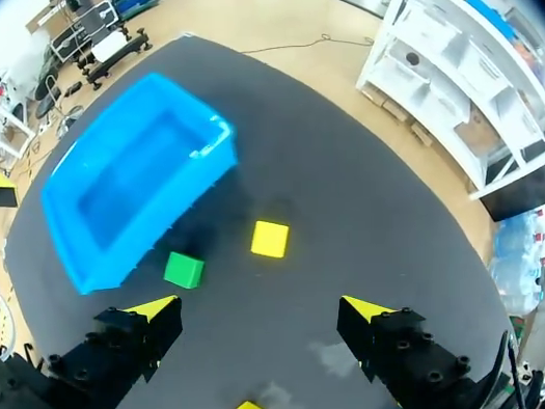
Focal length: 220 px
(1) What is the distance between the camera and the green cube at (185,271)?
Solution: Approximately 0.202 metres.
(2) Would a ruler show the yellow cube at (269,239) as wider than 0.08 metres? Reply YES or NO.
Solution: NO.
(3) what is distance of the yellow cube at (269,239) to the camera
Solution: Approximately 0.205 metres.
